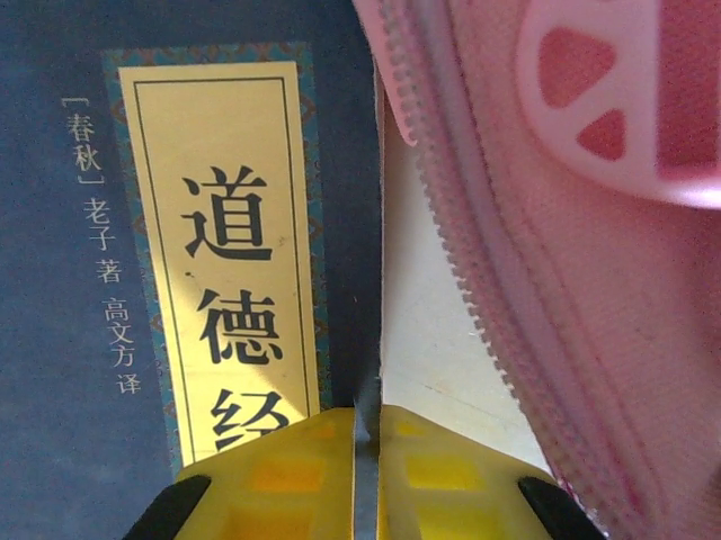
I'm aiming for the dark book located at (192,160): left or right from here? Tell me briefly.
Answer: Left, that's it.
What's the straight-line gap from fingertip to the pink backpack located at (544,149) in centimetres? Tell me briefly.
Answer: Close to 6.9 cm.
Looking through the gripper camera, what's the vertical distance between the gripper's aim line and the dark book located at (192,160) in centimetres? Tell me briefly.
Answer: Go 5.6 cm up.
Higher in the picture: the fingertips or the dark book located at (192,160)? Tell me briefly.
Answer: The dark book located at (192,160) is higher in the picture.
